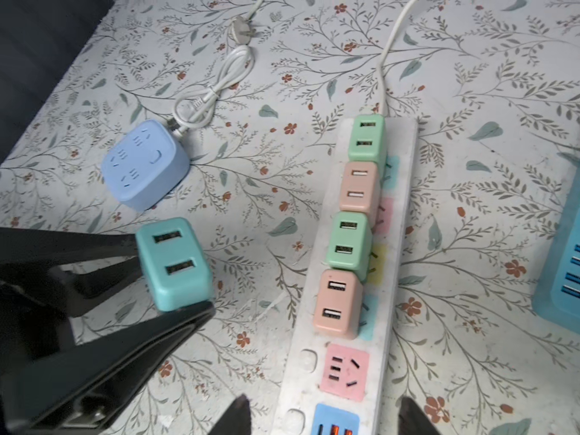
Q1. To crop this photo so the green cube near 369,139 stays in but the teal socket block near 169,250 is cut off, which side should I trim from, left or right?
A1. left

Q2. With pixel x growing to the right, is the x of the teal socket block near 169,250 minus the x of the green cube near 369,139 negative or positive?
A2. negative

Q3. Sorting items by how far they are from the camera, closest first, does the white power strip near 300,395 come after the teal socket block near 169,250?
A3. yes

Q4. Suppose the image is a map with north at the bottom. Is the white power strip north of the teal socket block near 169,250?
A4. yes

